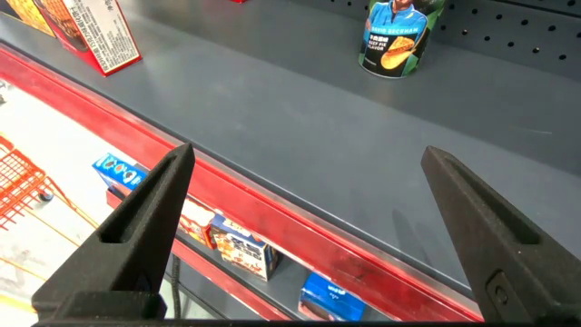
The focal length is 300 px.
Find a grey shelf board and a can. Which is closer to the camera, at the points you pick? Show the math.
Grey shelf board: at (249, 82), depth: about 32.4 cm
Can: at (402, 19), depth: about 28.4 cm
Comparison: 28.4 < 32.4
Answer: can
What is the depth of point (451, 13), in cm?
35.6
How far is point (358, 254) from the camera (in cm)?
22.0
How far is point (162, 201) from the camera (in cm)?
9.2
